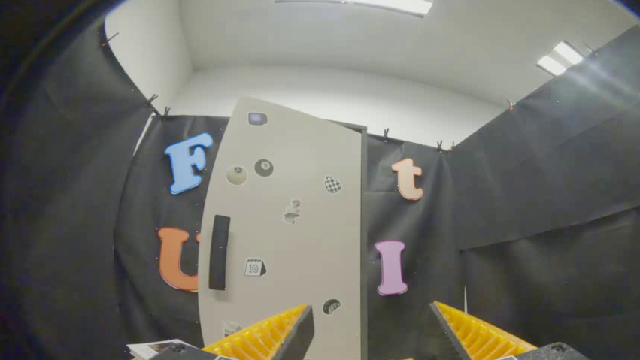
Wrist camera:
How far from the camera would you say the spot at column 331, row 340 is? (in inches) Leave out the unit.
15.6
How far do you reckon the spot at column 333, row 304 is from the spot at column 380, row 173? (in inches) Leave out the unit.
38.7
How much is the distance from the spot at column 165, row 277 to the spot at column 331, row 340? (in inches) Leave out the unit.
33.9
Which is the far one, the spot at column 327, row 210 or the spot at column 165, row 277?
spot at column 165, row 277
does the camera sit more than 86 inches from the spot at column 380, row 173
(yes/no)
No
